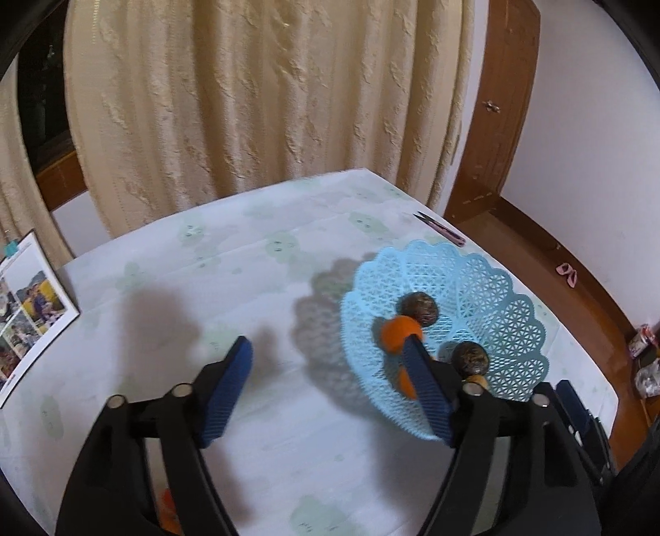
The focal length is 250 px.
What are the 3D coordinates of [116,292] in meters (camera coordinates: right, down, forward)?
(-0.290, 0.028, 0.258)

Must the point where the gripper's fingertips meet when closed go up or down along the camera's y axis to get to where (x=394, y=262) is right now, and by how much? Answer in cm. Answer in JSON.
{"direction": "up", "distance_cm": 4.5}

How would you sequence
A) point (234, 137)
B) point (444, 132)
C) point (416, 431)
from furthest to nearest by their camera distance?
1. point (444, 132)
2. point (234, 137)
3. point (416, 431)

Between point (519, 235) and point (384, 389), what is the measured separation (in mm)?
2410

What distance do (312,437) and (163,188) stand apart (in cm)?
55.5

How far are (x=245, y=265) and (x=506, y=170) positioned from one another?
238.8 centimetres

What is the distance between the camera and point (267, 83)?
0.47m

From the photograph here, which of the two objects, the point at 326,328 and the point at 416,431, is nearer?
the point at 416,431

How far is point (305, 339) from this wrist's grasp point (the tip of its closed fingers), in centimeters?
11.8

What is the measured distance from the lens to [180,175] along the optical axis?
1.433 ft

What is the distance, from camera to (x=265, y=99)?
500 mm

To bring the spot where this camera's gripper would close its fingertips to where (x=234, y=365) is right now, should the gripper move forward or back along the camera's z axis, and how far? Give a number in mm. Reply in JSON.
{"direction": "back", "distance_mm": 40}

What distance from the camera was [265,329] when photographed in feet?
0.81

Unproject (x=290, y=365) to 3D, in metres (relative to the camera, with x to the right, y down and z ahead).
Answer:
(-0.034, 0.086, 0.221)

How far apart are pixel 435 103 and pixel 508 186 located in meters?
1.77

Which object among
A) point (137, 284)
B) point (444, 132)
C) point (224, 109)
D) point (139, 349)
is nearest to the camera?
point (139, 349)

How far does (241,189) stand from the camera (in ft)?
1.83

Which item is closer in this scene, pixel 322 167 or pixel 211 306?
pixel 211 306

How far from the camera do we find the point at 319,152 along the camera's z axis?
2.364ft

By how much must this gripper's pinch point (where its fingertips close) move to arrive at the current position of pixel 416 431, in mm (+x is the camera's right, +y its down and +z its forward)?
(58, 69, 4)

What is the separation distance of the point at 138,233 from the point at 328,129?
0.60 m

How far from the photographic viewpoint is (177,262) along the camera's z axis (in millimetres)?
302

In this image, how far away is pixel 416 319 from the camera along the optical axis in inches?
9.52

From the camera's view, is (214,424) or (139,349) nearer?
(214,424)

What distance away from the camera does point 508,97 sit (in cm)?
106.1

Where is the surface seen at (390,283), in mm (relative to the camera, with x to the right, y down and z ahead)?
(67, 12, 264)

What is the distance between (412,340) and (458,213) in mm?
1861
